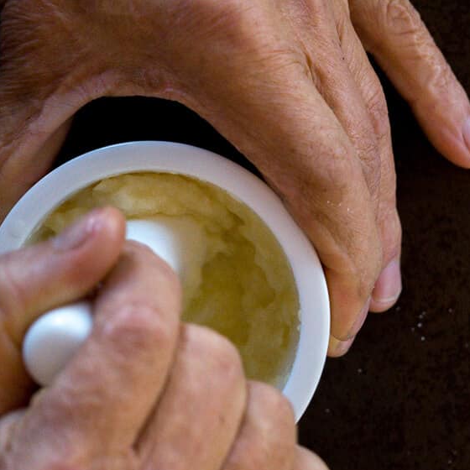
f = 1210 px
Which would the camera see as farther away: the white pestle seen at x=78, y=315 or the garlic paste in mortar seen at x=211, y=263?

garlic paste in mortar

